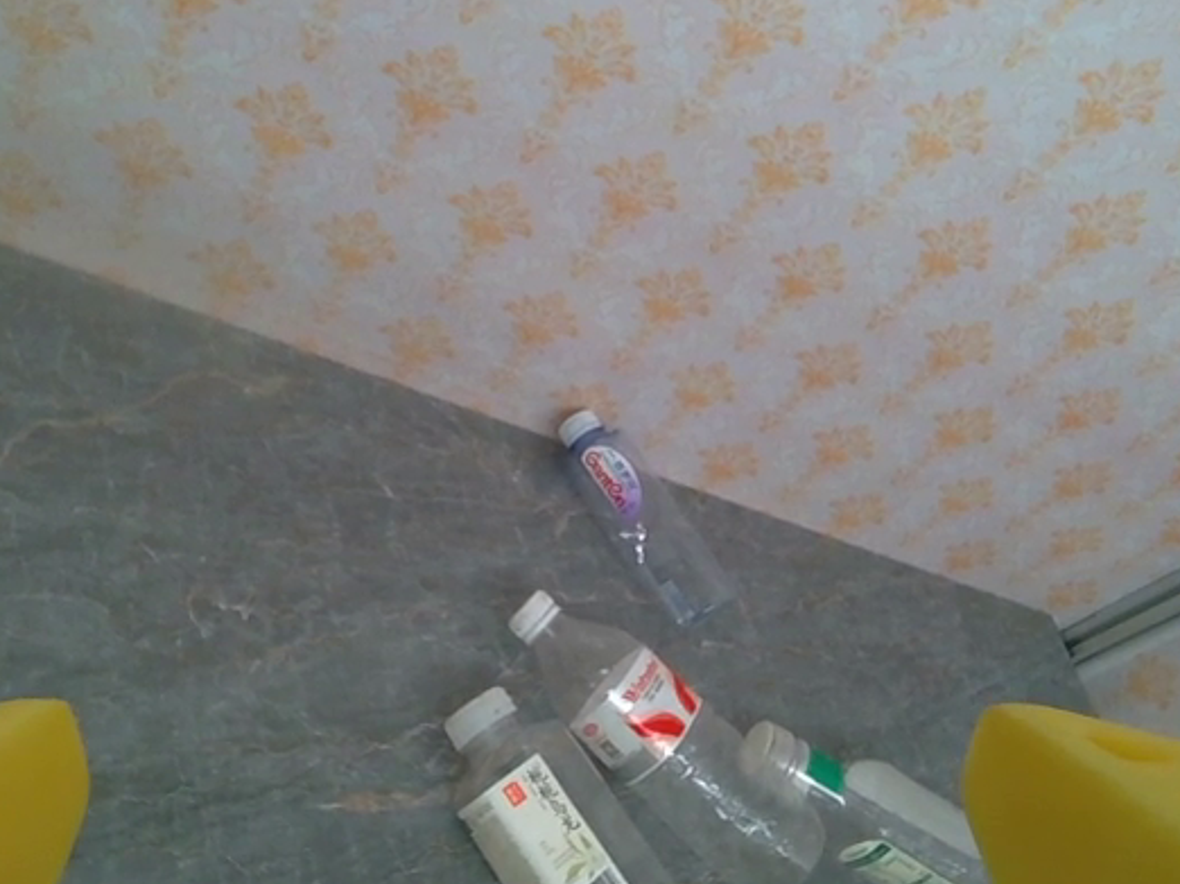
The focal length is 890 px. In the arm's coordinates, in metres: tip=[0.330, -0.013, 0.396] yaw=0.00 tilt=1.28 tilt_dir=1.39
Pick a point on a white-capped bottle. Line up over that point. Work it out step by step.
White-capped bottle: at (570, 858)
Spot straight below the gripper: below the picture
Error right in the picture ≈ 0.211 m
Error up in the picture ≈ 0.114 m
Picture right, in the arm's axes = (cos(yaw), sin(yaw)) = (cos(0.00), sin(0.00)) = (1.000, 0.000)
Picture up, in the arm's axes = (-sin(yaw), cos(yaw)) = (0.000, 1.000)
Move = error right · picture right + error up · picture up = 0.211 · (1.000, 0.000) + 0.114 · (0.000, 1.000) = (0.211, 0.114) m
New position = tip + move = (0.330, -0.013) + (0.211, 0.114) = (0.541, 0.101) m
Distance to move = √(0.211² + 0.114²) = 0.240 m
Lined up to begin with (within 0.02 m)? 0.240 ≥ 0.02, so no
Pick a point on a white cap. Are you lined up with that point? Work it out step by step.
White cap: at (489, 706)
Spot straight below the gripper: below the picture
Error right in the picture ≈ 0.166 m
Error up in the picture ≈ 0.189 m
Picture right, in the arm's axes = (cos(yaw), sin(yaw)) = (cos(0.00), sin(0.00)) = (1.000, 0.000)
Picture up, in the arm's axes = (-sin(yaw), cos(yaw)) = (0.000, 1.000)
Move = error right · picture right + error up · picture up = 0.166 · (1.000, 0.000) + 0.189 · (0.000, 1.000) = (0.166, 0.189) m
New position = tip + move = (0.330, -0.013) + (0.166, 0.189) = (0.496, 0.176) m
Distance to move = √(0.166² + 0.189²) = 0.252 m
Lined up (within 0.02 m)? 0.252 ≥ 0.02, so no
